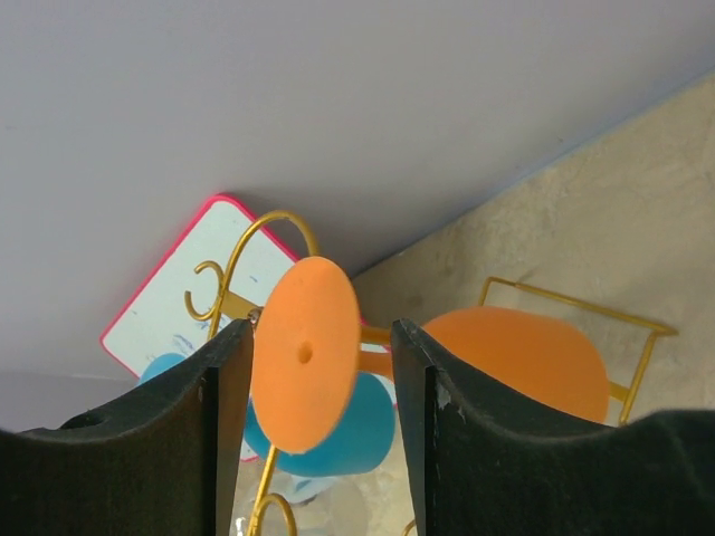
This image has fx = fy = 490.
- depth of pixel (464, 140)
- 46 cm
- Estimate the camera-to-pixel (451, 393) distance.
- 9 cm
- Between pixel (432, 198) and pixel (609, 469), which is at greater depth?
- Pixel (432, 198)
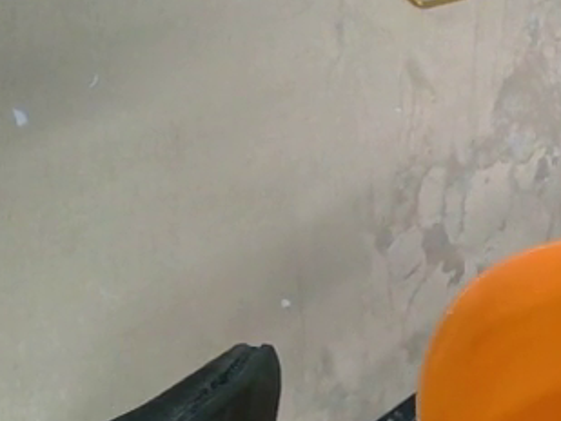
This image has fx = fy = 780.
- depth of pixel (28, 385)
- 37 cm
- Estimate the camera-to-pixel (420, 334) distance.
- 51 cm
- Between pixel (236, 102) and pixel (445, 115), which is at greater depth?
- Pixel (445, 115)
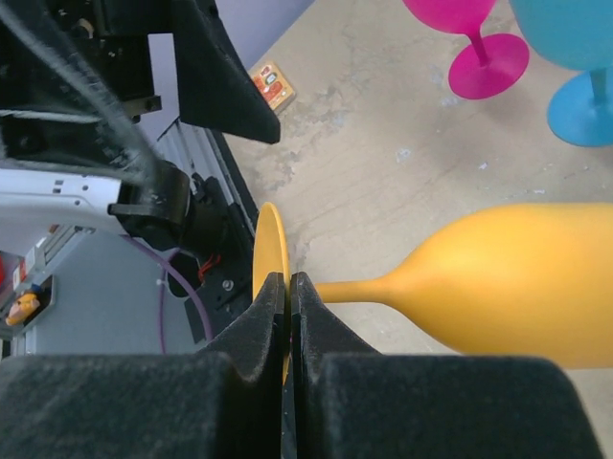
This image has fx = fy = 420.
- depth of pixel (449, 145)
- 41 cm
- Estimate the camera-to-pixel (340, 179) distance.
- 48 cm
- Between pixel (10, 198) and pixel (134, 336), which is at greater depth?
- Pixel (134, 336)
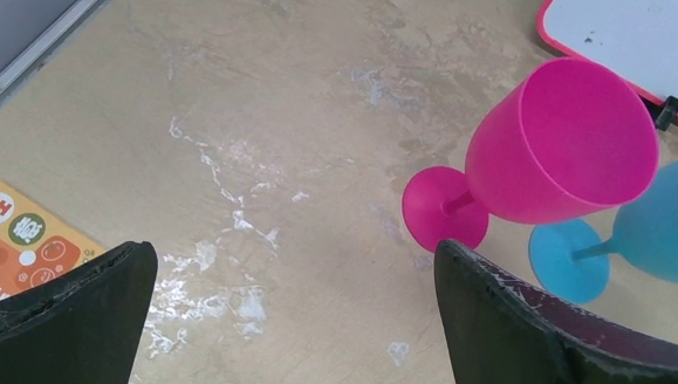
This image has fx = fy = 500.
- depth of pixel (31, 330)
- 8 cm
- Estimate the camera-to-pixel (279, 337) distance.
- 35 cm
